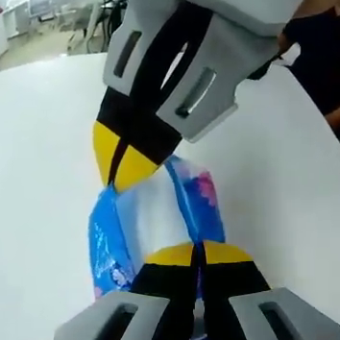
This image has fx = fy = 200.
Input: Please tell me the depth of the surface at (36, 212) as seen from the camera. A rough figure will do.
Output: ~7 in.
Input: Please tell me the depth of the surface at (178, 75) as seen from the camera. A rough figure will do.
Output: ~3 in.
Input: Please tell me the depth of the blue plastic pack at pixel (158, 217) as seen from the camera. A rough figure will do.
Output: ~7 in.
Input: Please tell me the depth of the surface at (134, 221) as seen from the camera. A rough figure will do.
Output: ~7 in.
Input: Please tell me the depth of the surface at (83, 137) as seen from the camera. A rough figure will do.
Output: ~9 in.
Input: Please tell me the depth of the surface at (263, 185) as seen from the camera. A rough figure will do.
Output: ~8 in.
